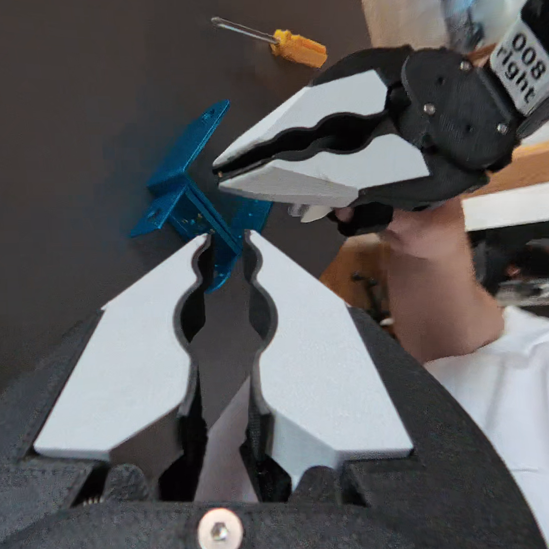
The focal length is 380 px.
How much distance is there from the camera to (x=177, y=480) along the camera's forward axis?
16.6cm

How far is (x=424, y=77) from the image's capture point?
207mm

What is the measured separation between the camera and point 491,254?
148.54 inches

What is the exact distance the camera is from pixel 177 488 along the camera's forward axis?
0.165 m

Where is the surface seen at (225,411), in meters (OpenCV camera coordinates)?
(-0.028, 0.073, 0.201)

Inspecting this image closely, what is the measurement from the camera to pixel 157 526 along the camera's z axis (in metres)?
0.050

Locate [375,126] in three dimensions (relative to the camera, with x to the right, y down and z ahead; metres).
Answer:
(0.050, -0.077, 0.204)

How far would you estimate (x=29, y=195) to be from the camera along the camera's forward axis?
0.406ft

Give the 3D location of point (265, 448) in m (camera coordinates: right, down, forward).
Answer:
(-0.003, 0.035, 0.078)

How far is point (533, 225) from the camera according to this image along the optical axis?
4314 mm

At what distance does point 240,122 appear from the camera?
235mm

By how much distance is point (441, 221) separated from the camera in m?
0.251
